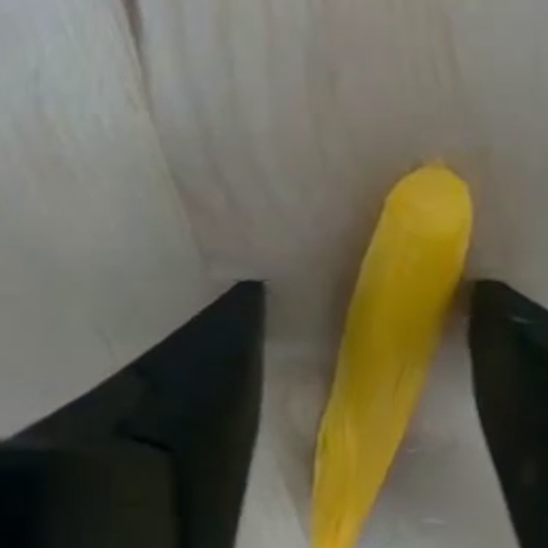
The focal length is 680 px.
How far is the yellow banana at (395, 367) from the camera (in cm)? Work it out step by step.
Physical size ≈ 1.3 cm
Edges: (342, 348), (425, 378)
Size in pixels = √((425 - 342)² + (378 - 348)²) = 88 px
Distance = focal length × physical size / size in pixels = 680 × 1.3 / 88 = 10.0 cm
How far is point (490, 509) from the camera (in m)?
0.112
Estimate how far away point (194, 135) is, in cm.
9.7
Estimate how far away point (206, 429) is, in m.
0.065
